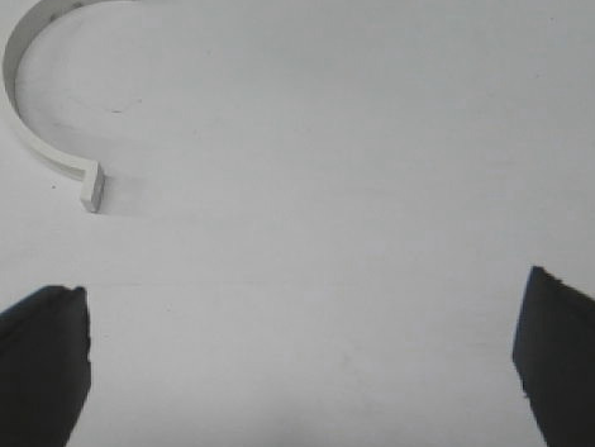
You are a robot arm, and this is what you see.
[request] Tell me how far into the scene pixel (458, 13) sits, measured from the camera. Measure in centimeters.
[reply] roughly 38.3 centimeters
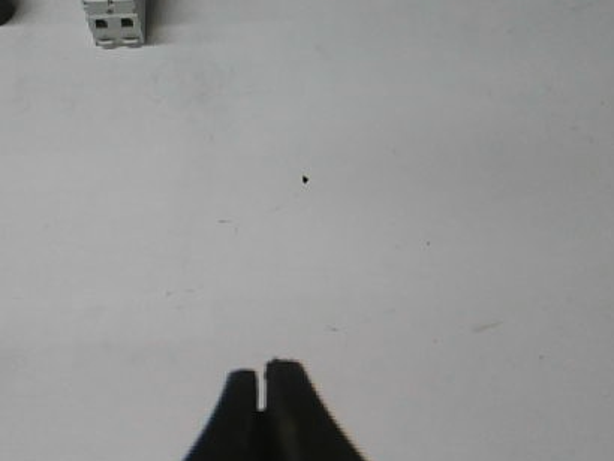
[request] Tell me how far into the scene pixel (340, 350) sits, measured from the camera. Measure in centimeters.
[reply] roughly 40.3 centimeters
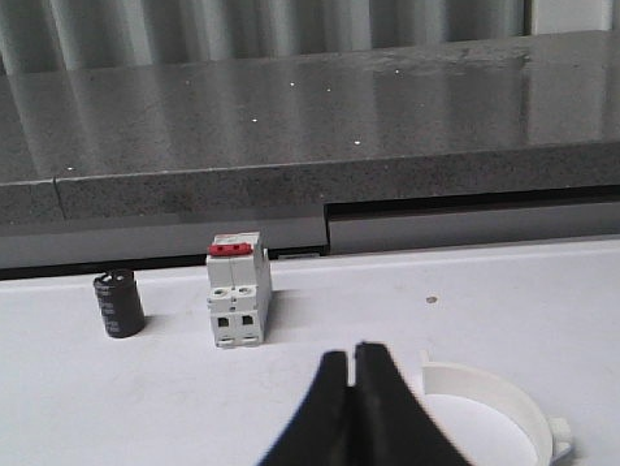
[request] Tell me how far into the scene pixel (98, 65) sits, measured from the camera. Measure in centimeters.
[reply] roughly 110.8 centimeters
